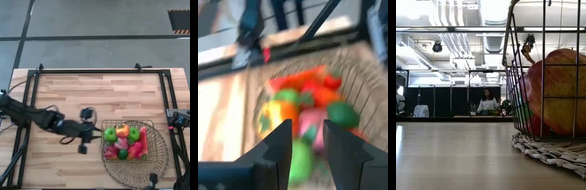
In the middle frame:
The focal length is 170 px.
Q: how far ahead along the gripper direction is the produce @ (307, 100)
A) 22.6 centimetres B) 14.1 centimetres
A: A
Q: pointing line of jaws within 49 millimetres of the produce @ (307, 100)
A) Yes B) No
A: B
